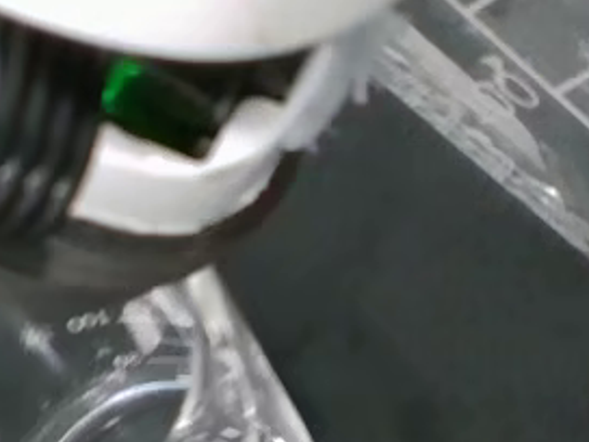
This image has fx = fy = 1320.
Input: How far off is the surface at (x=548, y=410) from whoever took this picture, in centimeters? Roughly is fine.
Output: Approximately 25 cm.
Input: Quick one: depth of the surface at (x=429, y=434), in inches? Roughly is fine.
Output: Approximately 10 in.
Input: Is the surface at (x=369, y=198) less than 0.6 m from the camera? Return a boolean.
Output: True
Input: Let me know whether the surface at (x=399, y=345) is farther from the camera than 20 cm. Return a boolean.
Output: True
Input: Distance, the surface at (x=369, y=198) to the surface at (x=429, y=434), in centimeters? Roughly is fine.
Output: Approximately 6 cm.
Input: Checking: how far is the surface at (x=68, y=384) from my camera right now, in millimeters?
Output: Approximately 279 mm.
